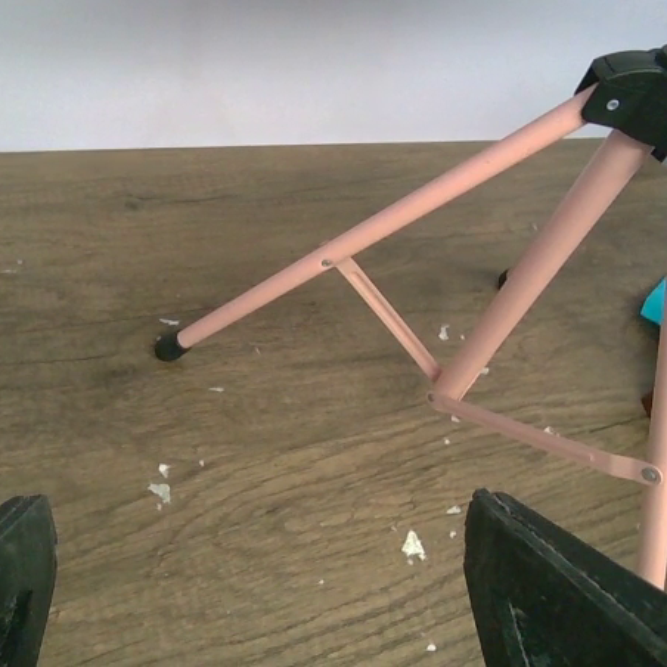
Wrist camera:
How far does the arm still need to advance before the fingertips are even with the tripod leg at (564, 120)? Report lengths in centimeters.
18.6 cm

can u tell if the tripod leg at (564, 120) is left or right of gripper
right

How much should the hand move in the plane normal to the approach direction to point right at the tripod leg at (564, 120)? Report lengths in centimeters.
13.0 cm right, 4.5 cm up

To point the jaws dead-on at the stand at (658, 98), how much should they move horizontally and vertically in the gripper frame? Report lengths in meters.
0.159 m right, 0.055 m up

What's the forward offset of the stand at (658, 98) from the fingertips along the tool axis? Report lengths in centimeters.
17.1 cm

